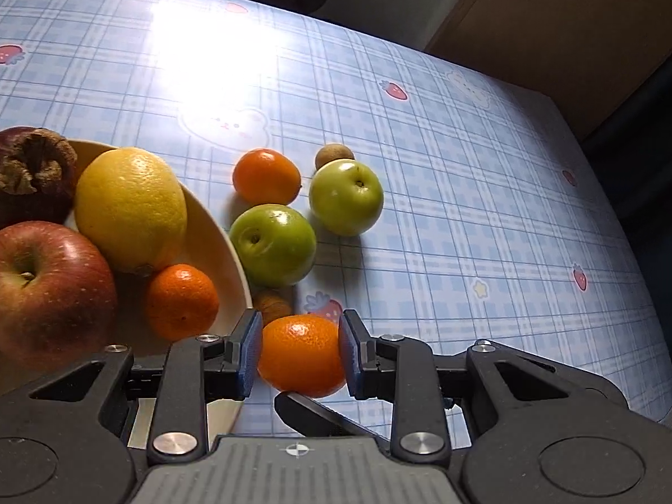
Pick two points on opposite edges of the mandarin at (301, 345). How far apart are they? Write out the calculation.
Physical span ~ 3.0 cm
Edges: (301, 314), (301, 394)
Apparent span = 394 - 314 = 80 px
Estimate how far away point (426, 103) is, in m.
0.390
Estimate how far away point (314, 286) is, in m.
0.238
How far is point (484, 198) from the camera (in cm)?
34.3
